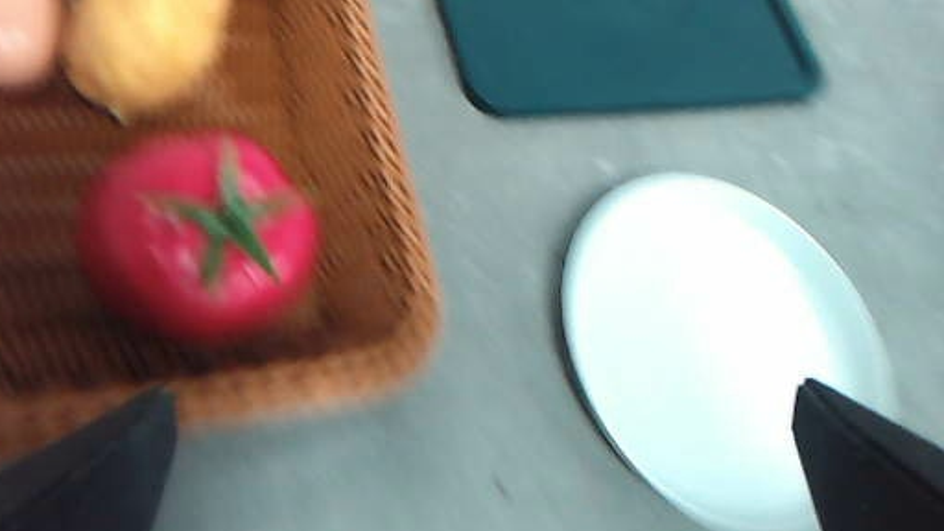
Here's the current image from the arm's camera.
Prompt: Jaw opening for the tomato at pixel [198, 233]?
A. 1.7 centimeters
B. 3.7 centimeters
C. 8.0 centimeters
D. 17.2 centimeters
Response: C

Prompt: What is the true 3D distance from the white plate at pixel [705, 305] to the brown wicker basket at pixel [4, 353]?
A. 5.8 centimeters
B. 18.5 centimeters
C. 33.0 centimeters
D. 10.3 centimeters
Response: C

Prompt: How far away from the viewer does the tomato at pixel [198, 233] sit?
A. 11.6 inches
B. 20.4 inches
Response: A

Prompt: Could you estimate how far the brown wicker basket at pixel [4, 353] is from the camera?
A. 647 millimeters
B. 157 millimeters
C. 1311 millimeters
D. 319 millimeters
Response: D

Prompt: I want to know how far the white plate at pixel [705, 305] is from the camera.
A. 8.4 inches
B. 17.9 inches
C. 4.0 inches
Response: B

